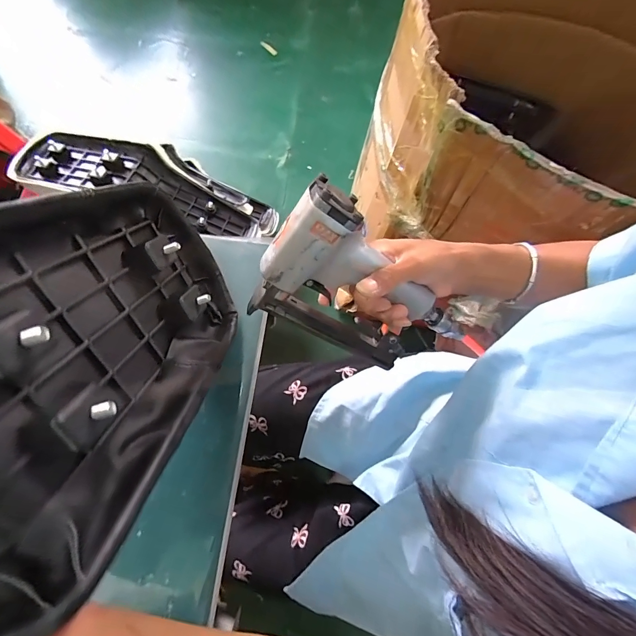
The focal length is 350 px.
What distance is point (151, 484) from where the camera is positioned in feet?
0.68

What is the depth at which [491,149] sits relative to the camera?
409mm

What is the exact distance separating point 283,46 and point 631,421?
1.83 m

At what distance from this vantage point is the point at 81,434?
178 millimetres

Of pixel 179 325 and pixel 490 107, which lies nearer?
pixel 179 325

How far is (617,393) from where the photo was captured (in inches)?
8.20

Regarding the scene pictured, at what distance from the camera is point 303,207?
265 millimetres

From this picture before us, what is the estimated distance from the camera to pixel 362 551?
432 mm

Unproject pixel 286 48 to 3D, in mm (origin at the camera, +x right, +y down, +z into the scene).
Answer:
(-134, -1166, 1519)

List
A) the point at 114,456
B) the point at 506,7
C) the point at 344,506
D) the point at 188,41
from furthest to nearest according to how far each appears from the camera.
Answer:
the point at 188,41 → the point at 506,7 → the point at 344,506 → the point at 114,456

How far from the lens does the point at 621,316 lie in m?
0.21

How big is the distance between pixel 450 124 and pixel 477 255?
0.20 meters

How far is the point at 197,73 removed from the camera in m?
1.52

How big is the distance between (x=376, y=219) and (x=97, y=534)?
66.1cm

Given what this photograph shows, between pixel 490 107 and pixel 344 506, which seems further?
pixel 490 107

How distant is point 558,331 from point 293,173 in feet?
4.22

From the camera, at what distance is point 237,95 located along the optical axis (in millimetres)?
1558

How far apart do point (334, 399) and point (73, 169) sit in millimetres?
781

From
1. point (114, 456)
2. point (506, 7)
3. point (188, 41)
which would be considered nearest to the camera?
point (114, 456)

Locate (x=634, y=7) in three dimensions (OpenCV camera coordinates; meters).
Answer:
(0.725, -0.712, 0.805)

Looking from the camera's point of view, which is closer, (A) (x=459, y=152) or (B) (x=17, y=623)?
(B) (x=17, y=623)

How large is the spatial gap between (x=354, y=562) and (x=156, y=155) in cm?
85.8

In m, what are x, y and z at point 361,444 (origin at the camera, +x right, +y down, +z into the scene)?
(0.059, 0.170, 0.473)
